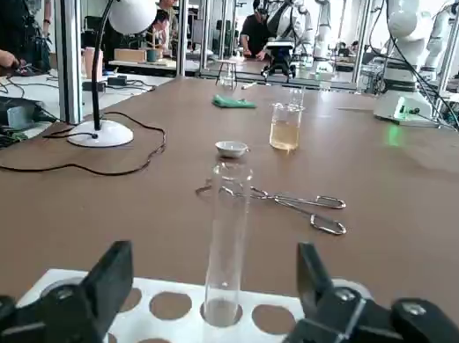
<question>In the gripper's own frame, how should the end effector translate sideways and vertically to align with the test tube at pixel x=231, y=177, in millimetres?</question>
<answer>6mm to the right, 27mm up</answer>
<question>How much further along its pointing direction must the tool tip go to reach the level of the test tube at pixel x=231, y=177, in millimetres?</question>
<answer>31mm</answer>
